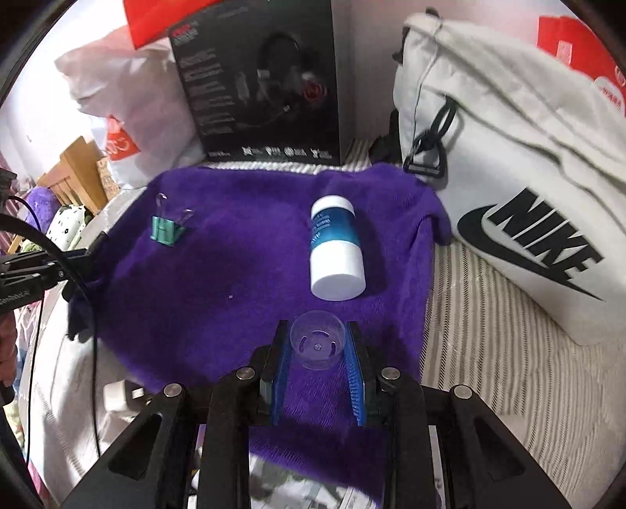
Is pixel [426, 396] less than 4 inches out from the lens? yes
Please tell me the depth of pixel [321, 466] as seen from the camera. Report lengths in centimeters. approximately 10.2 centimeters
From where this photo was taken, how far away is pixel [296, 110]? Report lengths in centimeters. approximately 22.9 centimeters
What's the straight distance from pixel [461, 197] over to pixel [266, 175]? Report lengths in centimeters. approximately 17.6 centimeters
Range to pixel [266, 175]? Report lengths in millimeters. approximately 220 millimeters
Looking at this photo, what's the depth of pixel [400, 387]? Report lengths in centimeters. approximately 6.7 centimeters
